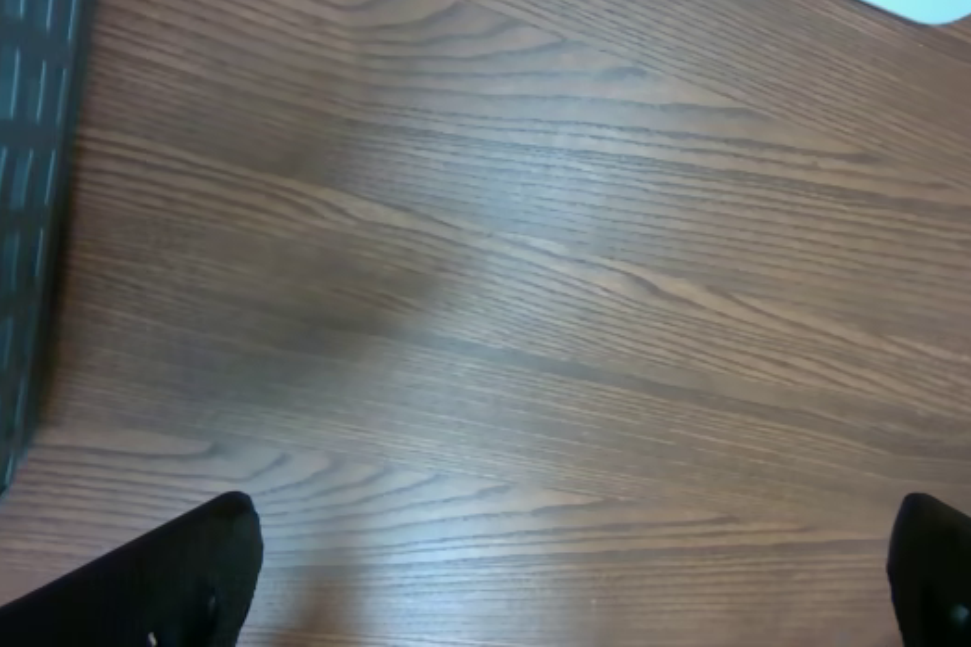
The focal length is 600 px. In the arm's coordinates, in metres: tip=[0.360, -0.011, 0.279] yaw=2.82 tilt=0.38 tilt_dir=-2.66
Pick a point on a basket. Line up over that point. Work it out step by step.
Basket: at (6, 219)
Spot straight below the gripper: (438, 283)
Error right in the image ~ -0.175 m
Error up in the image ~ 0.042 m
Image right, in the arm's axes = (cos(yaw), sin(yaw)) = (cos(2.82), sin(2.82)) = (-0.949, 0.316)
Image up, in the arm's axes = (-sin(yaw), cos(yaw)) = (-0.316, -0.949)
Move = error right * image right + error up * image up = -0.175 * (-0.949, 0.316) + 0.042 * (-0.316, -0.949) = (0.153, -0.095) m
Goal = tip + move = (0.360, -0.011) + (0.153, -0.095) = (0.513, -0.106) m
Length of the move = sqrt(0.153**2 + (-0.095)**2) = 0.180 m
Already lined up (within 0.02 m)? 0.180 >= 0.02, so no
